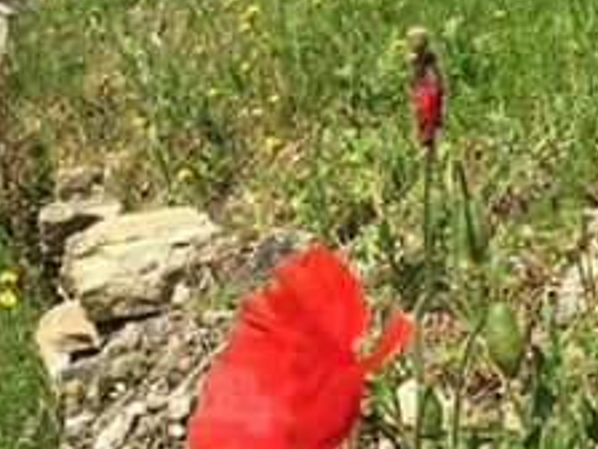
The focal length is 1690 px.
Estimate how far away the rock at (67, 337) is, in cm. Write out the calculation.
Opposite edges: (41, 363), (95, 326)
True span ≈ 18.5 cm
Apparent span = √((95 - 41)² + (363 - 326)²) = 65 px
Depth = focal length × true span / apparent span = 1690 × 18.5 / 65 = 481.0 cm
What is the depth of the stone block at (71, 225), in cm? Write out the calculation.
Opposite edges: (43, 260), (114, 198)
True span ≈ 32.4 cm
Apparent span = √((114 - 43)² + (260 - 198)²) = 94 px
Depth = focal length × true span / apparent span = 1690 × 32.4 / 94 = 582.5 cm
